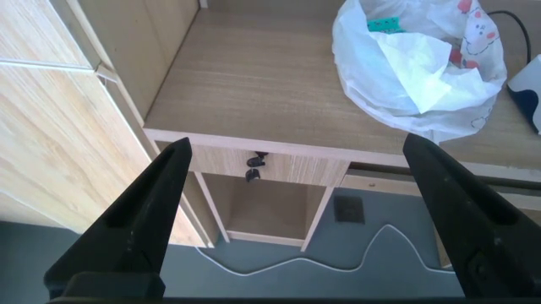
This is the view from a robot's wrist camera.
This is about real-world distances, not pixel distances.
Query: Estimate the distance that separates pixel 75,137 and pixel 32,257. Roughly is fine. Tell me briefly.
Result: Straight-line distance, pixel 75,137 to pixel 32,257: 816 mm.
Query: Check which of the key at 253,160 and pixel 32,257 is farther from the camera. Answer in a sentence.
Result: Comparing the key at 253,160 with pixel 32,257, the object at greater depth is pixel 32,257.
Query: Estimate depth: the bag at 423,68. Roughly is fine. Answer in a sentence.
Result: From where the picture was taken, the bag at 423,68 is about 351 mm away.
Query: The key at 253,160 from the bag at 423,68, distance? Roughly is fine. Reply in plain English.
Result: Straight-line distance, the key at 253,160 to the bag at 423,68: 266 mm.
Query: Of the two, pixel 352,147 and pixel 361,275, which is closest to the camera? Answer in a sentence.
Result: In the depth comparison of pixel 352,147 and pixel 361,275, the closer one is pixel 352,147.
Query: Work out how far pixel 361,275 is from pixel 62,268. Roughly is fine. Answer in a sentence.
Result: The distance of pixel 361,275 from pixel 62,268 is about 1053 mm.
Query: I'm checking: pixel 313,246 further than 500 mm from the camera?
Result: Yep
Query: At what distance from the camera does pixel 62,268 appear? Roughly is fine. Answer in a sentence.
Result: The camera depth at pixel 62,268 is 68 mm.
